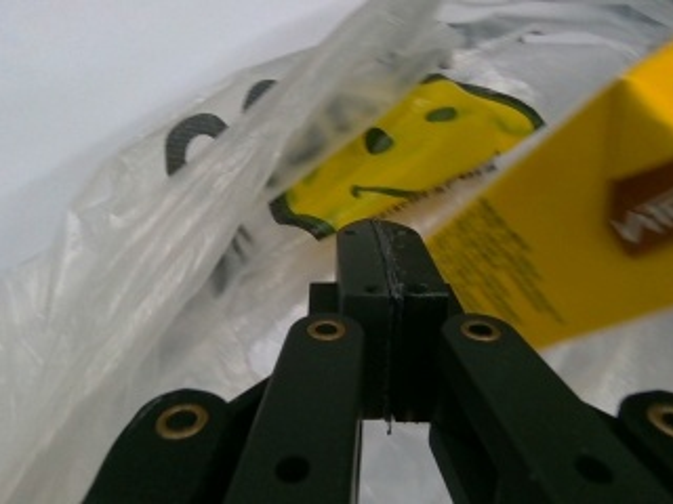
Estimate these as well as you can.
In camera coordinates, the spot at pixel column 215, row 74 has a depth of 0.19m.
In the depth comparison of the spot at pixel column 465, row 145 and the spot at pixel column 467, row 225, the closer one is the spot at pixel column 467, row 225.
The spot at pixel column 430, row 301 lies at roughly 0.08m from the camera.
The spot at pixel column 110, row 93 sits 0.17m from the camera.
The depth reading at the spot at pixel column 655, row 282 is 0.09m.
